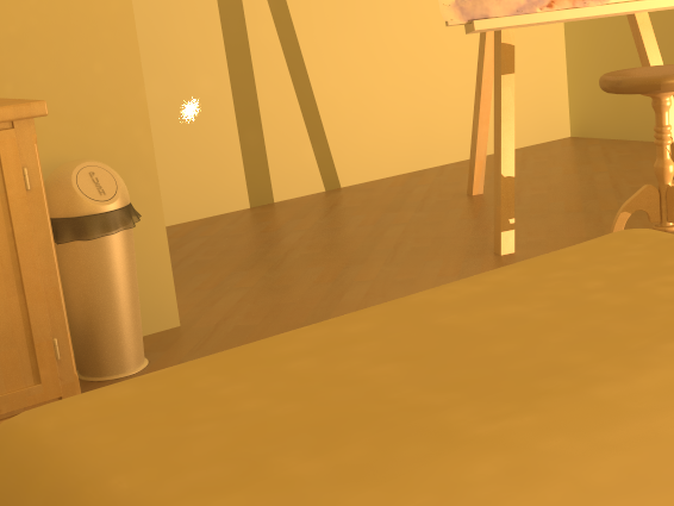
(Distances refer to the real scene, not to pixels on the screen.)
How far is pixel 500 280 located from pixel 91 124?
5.15ft

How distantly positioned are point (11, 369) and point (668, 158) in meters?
1.98

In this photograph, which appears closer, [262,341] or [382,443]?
[382,443]

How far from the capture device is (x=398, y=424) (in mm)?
1053

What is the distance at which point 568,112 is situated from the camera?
18.6ft

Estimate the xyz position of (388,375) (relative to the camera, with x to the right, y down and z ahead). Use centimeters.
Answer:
(6, 14, 119)

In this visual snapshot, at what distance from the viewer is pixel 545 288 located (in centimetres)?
145

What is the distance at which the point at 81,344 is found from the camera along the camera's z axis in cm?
259

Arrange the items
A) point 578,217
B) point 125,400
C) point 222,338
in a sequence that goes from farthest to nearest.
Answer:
point 578,217 > point 222,338 > point 125,400

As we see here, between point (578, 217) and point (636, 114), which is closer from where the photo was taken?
point (578, 217)

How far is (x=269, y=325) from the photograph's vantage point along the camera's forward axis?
9.51 ft

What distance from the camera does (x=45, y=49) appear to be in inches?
105

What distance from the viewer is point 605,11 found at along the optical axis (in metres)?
3.39

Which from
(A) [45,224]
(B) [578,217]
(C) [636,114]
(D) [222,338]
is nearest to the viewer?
(A) [45,224]

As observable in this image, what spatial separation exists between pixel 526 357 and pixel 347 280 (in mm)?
2086

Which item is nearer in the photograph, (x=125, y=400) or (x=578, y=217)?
(x=125, y=400)

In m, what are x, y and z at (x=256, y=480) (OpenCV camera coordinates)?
(-0.07, 0.21, 0.97)

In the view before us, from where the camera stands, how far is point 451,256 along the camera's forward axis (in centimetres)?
342

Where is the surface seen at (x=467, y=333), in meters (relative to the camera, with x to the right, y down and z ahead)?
(0.16, 0.10, 1.31)

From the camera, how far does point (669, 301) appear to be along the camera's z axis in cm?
134

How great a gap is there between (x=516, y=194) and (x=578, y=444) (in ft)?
11.2

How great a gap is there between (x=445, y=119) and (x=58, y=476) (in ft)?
14.2

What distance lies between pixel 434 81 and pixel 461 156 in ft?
1.36
